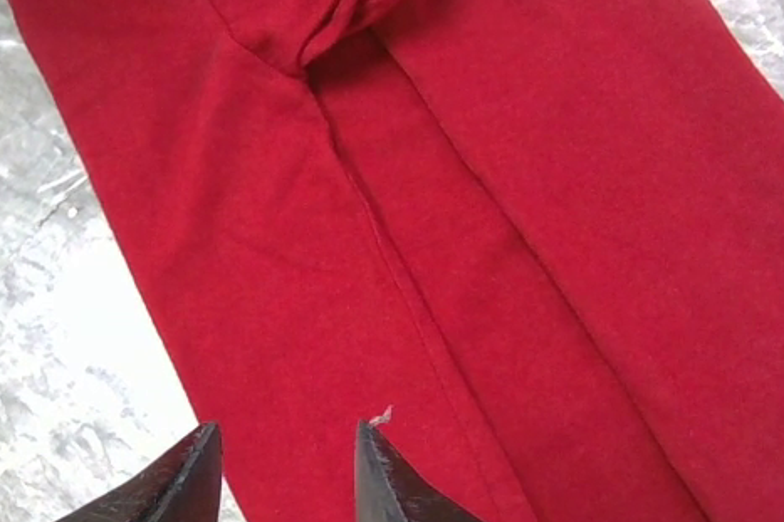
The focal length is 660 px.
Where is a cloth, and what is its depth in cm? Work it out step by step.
Location: (502, 202)
Edge pixels: (176, 368), (771, 91)
Apparent size = √((771 - 176)² + (368 - 91)²) = 656 px
Real size ≈ 25.8 cm
Depth = focal length · real size / apparent size = 660 · 25.8 / 656 = 26.0 cm
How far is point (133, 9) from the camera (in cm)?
30.9
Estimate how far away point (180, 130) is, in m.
0.30
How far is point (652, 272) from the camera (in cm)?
24.9
